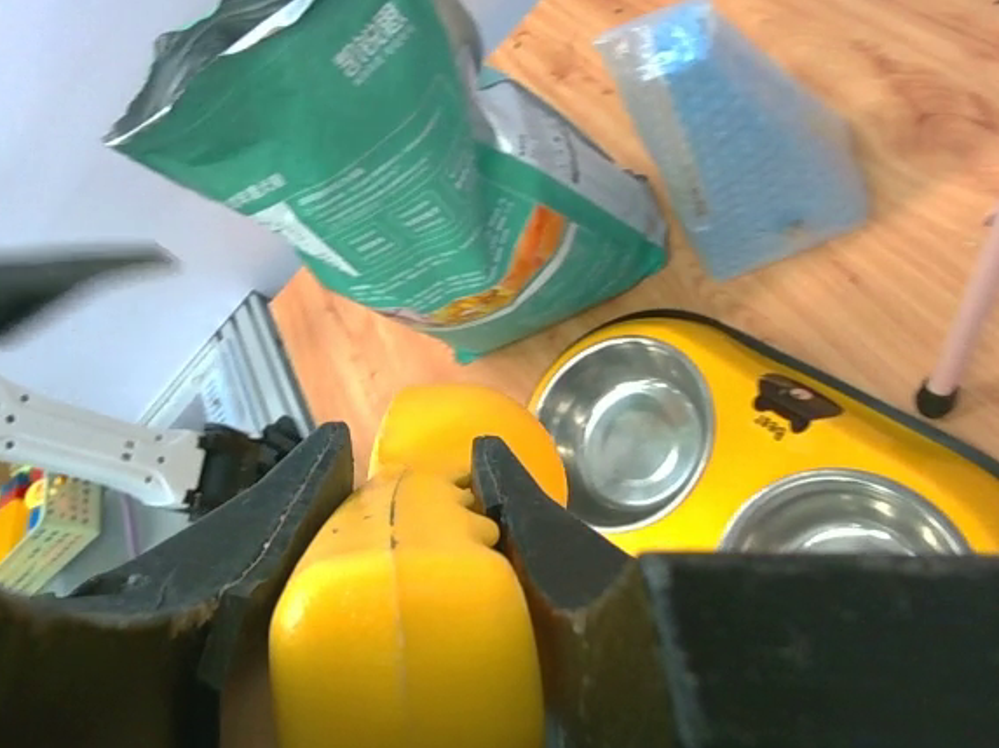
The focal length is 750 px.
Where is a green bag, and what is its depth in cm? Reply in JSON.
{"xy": [455, 211], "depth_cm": 43.4}
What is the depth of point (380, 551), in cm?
8.2
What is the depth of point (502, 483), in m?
0.111
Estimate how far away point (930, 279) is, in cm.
46.5
